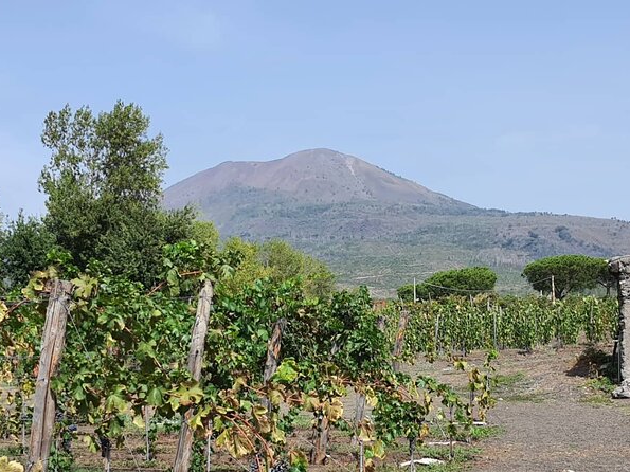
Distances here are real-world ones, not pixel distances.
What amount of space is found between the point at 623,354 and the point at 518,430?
4.92 m

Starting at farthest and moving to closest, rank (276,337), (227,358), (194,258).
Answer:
(276,337)
(227,358)
(194,258)

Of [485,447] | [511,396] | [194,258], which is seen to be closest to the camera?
[194,258]

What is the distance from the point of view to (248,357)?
8986 millimetres

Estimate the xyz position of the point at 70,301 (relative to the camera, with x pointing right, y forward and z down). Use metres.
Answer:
(-1.56, 4.80, 0.41)

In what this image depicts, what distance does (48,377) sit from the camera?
4.66 meters

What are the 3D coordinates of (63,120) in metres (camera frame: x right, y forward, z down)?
(-11.77, 35.21, -5.42)

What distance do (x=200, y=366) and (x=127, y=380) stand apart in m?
0.85

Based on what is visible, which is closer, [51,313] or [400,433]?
[51,313]

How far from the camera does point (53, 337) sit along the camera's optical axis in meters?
4.68

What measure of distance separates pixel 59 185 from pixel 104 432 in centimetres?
2779

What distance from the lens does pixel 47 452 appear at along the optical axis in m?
4.68

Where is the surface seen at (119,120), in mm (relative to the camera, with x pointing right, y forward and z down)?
(-9104, 34969, -5389)

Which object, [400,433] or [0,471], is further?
[400,433]

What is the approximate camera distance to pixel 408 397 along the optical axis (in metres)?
9.73

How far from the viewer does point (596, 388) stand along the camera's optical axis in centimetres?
1844

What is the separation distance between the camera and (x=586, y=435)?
13002 millimetres

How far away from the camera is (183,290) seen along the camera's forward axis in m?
6.54

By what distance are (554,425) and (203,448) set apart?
734 cm

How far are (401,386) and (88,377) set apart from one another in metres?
5.65

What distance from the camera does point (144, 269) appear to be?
1201 inches

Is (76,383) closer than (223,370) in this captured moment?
Yes

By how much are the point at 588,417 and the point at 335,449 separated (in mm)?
6093
